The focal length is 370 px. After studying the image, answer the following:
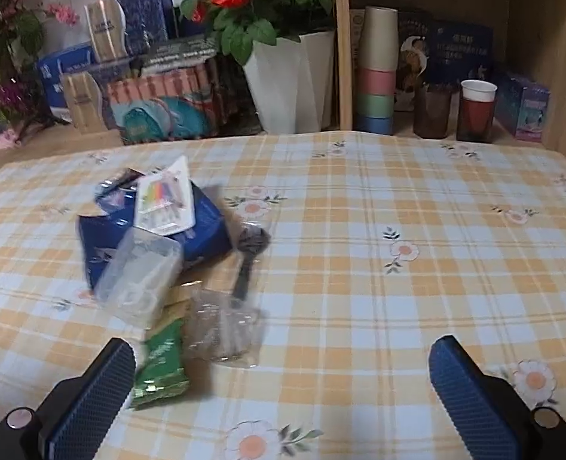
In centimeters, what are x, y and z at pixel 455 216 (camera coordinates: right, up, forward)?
(19.6, 1.6, 38.6)

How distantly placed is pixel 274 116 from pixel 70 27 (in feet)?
2.637

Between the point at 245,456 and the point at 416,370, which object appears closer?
the point at 245,456

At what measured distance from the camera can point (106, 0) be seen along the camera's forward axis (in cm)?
65.2

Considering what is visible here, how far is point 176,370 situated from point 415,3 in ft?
2.836

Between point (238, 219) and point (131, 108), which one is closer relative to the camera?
point (238, 219)

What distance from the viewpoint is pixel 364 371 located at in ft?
0.810

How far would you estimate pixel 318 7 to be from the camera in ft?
1.623

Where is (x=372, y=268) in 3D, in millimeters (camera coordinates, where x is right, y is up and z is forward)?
(82, -35, 331)

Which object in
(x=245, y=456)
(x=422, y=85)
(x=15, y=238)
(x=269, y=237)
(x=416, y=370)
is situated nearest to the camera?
(x=245, y=456)

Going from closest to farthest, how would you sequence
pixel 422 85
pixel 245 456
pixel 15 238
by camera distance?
pixel 245 456 → pixel 15 238 → pixel 422 85

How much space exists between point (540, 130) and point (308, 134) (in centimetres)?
47.4

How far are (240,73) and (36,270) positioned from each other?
23.44 inches

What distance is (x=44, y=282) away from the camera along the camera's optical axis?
0.346 metres

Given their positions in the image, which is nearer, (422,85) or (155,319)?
(155,319)

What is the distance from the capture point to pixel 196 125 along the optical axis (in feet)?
2.028

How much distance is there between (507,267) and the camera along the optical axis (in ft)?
1.032

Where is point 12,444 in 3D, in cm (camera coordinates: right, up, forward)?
(-5.7, -4.4, 5.1)

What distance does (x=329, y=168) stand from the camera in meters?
0.490

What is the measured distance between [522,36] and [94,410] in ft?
3.028

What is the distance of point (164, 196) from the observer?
39.1 centimetres

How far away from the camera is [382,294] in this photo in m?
0.305

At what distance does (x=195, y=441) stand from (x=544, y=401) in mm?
253
